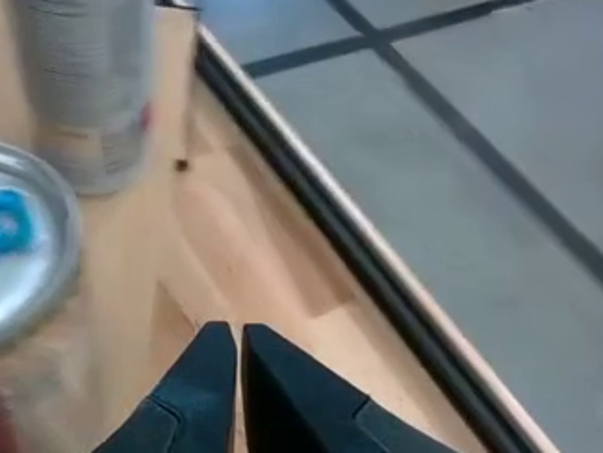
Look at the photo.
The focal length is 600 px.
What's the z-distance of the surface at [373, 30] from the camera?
7.1ft
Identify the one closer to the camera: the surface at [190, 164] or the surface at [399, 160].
The surface at [190, 164]
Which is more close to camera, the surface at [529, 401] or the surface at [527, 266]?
The surface at [529, 401]
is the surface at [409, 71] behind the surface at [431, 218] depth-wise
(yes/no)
Yes
